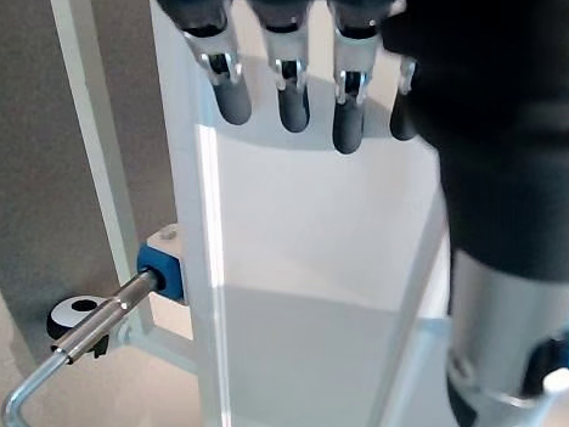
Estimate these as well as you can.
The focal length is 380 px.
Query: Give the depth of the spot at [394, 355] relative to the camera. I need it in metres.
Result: 0.196 m
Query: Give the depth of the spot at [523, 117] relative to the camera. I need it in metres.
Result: 0.048 m
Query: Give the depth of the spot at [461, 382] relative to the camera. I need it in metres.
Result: 0.078 m
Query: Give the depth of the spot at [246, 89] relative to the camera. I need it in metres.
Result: 0.174 m
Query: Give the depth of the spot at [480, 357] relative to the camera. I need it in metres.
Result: 0.071 m
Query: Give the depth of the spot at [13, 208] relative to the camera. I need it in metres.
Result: 0.561 m
